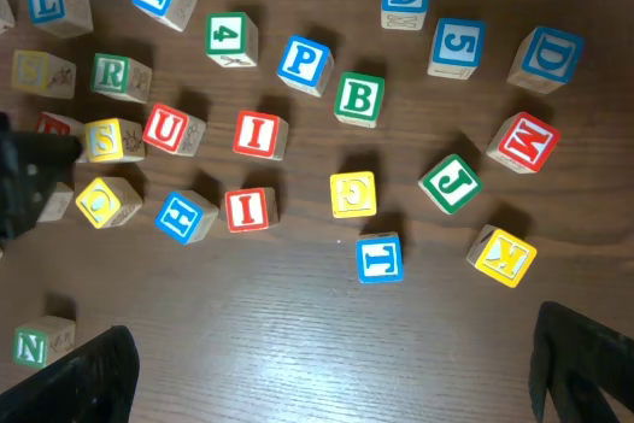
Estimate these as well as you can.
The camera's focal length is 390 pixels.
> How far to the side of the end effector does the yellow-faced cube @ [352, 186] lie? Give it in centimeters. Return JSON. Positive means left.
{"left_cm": -1.9}
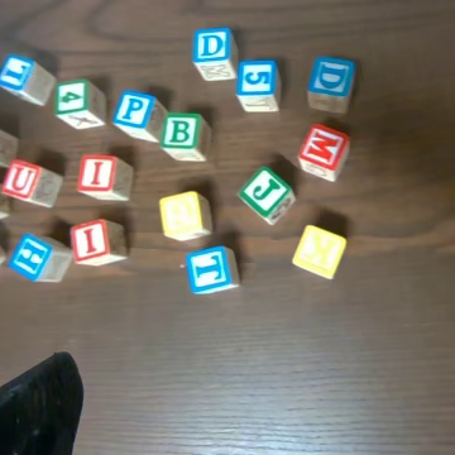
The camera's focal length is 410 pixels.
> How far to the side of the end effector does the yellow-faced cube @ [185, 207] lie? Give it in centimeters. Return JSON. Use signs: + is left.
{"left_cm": 7.1}
